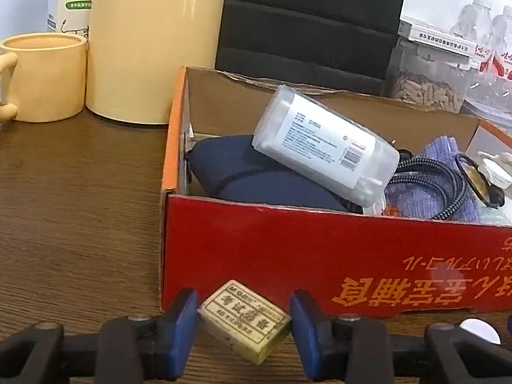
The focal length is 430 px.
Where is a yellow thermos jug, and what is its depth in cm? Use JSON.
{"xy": [157, 1], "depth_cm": 36.2}
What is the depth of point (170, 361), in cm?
9.5
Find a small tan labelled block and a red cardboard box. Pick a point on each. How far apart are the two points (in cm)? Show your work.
Small tan labelled block: at (243, 319), depth ≈ 14.4 cm
Red cardboard box: at (363, 264), depth ≈ 19.9 cm
Gap across the image ≈ 5.8 cm
Depth gap = 19.9 - 14.4 = 5.5 cm
Total distance = √(gap across the image² + depth gap²) = √(5.8² + 5.5²) = 8.0 cm
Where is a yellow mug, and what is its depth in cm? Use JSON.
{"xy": [37, 79], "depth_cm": 36.8}
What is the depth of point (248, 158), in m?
0.271
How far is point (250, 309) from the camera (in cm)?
14.7
